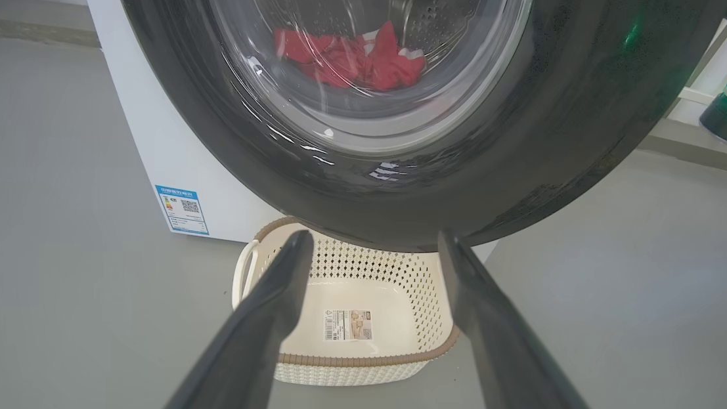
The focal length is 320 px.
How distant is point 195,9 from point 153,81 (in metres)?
0.120

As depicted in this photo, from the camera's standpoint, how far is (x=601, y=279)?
2.195 ft

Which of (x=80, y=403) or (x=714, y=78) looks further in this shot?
(x=714, y=78)

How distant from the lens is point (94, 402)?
1.354ft

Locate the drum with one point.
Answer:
[440, 3]

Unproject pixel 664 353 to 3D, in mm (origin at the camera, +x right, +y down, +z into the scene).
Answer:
(554, 277, 562)

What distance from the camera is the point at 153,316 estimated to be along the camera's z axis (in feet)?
1.652

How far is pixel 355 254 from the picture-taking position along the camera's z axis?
1.814 ft

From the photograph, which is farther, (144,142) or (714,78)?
(714,78)

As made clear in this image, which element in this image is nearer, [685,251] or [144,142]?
[144,142]

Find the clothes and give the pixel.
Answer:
(355, 58)

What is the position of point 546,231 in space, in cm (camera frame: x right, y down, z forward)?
(43.7, 6.6, 75.1)

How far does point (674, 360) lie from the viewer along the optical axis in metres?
0.556

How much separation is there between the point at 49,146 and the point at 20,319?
1.530 feet

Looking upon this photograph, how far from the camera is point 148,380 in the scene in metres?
0.440

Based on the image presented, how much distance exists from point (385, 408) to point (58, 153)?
87.8 centimetres

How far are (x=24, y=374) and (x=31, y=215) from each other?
324 millimetres

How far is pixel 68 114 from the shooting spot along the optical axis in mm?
825

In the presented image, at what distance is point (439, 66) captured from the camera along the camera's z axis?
0.388 m
